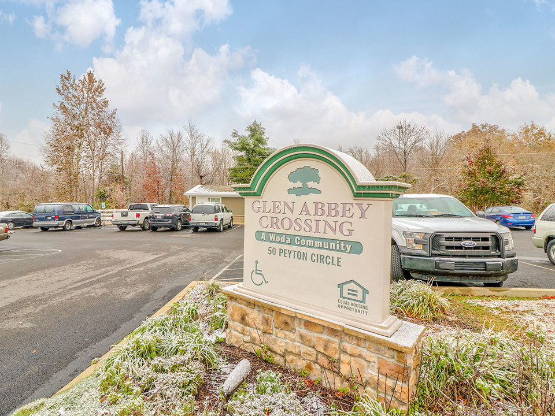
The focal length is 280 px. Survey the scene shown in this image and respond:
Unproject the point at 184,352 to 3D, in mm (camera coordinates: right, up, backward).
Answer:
(-938, -1467, -2847)

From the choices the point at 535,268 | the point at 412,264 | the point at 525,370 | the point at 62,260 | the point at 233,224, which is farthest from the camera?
the point at 233,224

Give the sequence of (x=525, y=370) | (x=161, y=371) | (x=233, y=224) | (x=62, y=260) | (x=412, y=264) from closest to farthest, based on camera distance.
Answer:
(x=525, y=370)
(x=161, y=371)
(x=412, y=264)
(x=62, y=260)
(x=233, y=224)

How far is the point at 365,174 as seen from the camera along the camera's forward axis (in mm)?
2517

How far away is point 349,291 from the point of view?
236 centimetres

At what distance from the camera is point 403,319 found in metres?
3.49

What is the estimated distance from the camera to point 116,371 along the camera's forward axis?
104 inches

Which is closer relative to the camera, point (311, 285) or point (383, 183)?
point (383, 183)

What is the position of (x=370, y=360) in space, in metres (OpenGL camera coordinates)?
(0.74, -1.21, -2.17)

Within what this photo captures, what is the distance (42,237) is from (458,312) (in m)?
18.5

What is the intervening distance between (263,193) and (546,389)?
260 cm

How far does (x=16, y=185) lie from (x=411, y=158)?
46.9 metres

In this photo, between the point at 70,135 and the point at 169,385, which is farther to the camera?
the point at 70,135

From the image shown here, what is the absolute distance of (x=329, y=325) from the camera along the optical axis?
236cm

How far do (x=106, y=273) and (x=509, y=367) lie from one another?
8090 mm

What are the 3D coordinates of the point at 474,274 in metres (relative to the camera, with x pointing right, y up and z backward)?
(3.09, -1.04, -4.22)

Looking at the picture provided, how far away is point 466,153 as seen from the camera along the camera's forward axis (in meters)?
25.3

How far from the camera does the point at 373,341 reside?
2133 millimetres

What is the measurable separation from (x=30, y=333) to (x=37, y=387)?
5.22ft

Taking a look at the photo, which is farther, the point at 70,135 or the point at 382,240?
the point at 70,135

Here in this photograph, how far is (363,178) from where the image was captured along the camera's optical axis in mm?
2405

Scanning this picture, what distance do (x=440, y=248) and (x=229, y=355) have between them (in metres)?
3.58

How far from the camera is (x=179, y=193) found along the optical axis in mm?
35168
